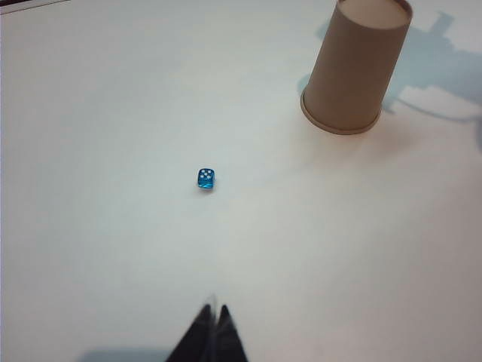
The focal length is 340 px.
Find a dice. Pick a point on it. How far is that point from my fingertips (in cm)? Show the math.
Where the fingertips would meet: pixel (213, 319), depth ≈ 9.5 cm
Dice: pixel (206, 173), depth ≈ 25.6 cm
Ahead = object depth − fingertip depth = 25.6 − 9.5 = 16.1 cm
Right of the fingertips ≈ -2.1 cm
Down from the fingertips ≈ -4.4 cm
Distance = √(ahead² + right² + down²) = √(16.1² + (-2.1)² + (-4.4)²) = 16.8 cm
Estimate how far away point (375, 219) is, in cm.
25.3
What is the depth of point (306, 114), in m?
0.308
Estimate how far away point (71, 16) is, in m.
0.377
